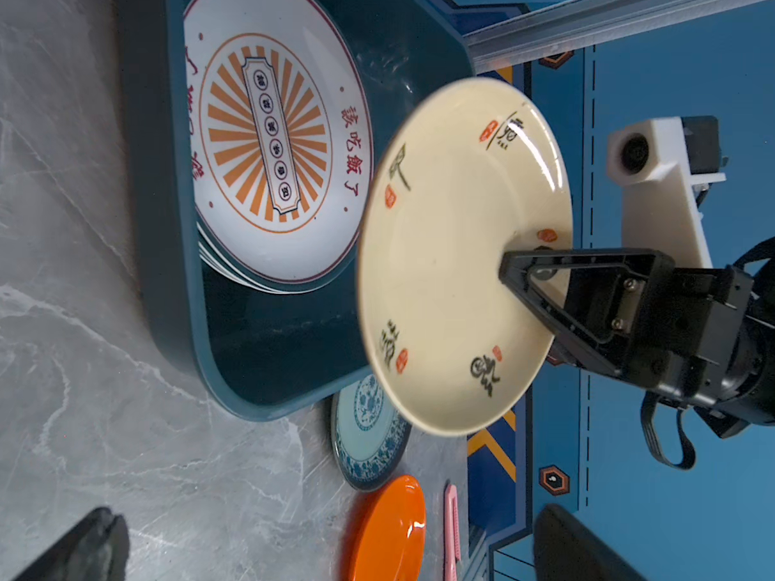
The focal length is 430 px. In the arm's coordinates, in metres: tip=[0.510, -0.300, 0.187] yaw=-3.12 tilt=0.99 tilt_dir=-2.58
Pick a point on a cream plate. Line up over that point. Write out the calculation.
Cream plate: at (469, 199)
Going straight down, the gripper lands at: (29, 402)
Offset right in the image: about 0.143 m
Offset up in the image: about 0.089 m
Image right, in the arm's axes = (cos(yaw), sin(yaw)) = (cos(-3.12), sin(-3.12)) = (-1.000, -0.022)
Image up, in the arm's axes = (-sin(yaw), cos(yaw)) = (0.022, -1.000)
Move = offset right * image right + offset up * image up = 0.143 * (-1.000, -0.022) + 0.089 * (0.022, -1.000) = (-0.141, -0.092) m
New position = tip + move = (0.510, -0.300) + (-0.141, -0.092) = (0.369, -0.392) m
Length of the move = sqrt((-0.141)^2 + (-0.092)^2) = 0.168 m
Lined up before the move (within 0.02 m)? 0.168 >= 0.02, so no
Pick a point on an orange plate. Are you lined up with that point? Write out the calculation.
Orange plate: at (388, 555)
Going straight down, the gripper lands at: (29, 402)
Offset right in the image: about 0.329 m
Offset up in the image: about -0.228 m
Image right, in the arm's axes = (cos(yaw), sin(yaw)) = (cos(-3.12), sin(-3.12)) = (-1.000, -0.022)
Image up, in the arm's axes = (-sin(yaw), cos(yaw)) = (0.022, -1.000)
Move = offset right * image right + offset up * image up = 0.329 * (-1.000, -0.022) + (-0.228) * (0.022, -1.000) = (-0.334, 0.221) m
New position = tip + move = (0.510, -0.300) + (-0.334, 0.221) = (0.176, -0.079) m
Length of the move = sqrt((-0.334)^2 + 0.221^2) = 0.400 m
Lined up (within 0.02 m)? 0.400 >= 0.02, so no
